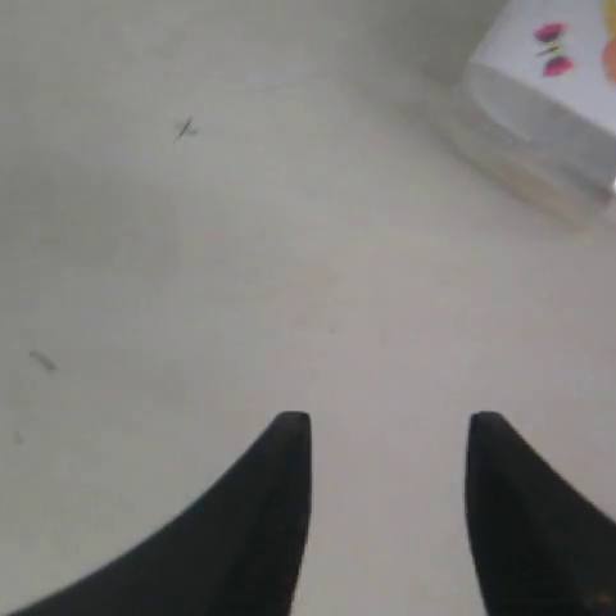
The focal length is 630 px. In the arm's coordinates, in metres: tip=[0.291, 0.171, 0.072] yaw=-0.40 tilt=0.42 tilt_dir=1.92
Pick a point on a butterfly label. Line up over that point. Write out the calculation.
Butterfly label: at (607, 90)
Where the gripper would land: (468, 371)
Offset right in the picture ≈ 0.037 m
Offset up in the picture ≈ 0.077 m
Picture right, in the arm's axes = (cos(yaw), sin(yaw)) = (cos(-0.40), sin(-0.40)) = (0.921, -0.389)
Picture up, in the arm's axes = (-sin(yaw), cos(yaw)) = (0.389, 0.921)
Move = offset right × picture right + offset up × picture up = 0.037 × (0.921, -0.389) + 0.077 × (0.389, 0.921) = (0.064, 0.057) m
New position = tip + move = (0.291, 0.171) + (0.064, 0.057) = (0.355, 0.228) m
Length of the move = √(0.064² + 0.057²) = 0.086 m
Lined up before the move (within 0.02 m)? 0.086 ≥ 0.02, so no
